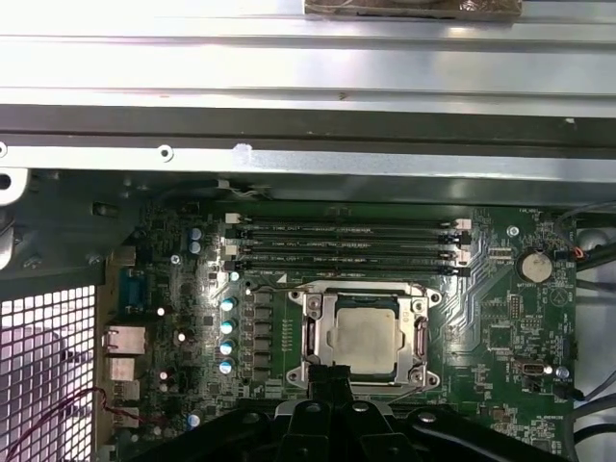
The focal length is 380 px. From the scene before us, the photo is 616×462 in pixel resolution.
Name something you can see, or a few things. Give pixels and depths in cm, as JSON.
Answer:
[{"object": "cpu", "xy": [361, 332], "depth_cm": 24.9}]

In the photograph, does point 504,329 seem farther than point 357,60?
No

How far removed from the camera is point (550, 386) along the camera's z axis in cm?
25.5

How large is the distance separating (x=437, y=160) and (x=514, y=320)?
19.5 cm

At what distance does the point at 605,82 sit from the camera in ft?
0.916

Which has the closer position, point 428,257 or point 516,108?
point 428,257

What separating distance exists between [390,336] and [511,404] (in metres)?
0.097

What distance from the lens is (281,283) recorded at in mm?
259

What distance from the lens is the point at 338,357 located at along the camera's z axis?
249 mm

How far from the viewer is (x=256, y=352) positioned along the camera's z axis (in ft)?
0.835

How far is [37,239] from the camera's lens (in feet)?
0.465

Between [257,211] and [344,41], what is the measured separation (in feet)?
0.476

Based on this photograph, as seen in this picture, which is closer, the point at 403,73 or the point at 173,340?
the point at 173,340

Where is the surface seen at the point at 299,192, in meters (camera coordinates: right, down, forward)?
(-0.004, -0.027, 0.244)

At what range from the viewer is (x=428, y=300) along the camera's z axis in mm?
255

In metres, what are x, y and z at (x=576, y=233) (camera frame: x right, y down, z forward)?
(0.184, -0.001, 0.257)

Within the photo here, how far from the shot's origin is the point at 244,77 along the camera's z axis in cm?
28.5

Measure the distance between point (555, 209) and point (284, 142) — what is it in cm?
21.9
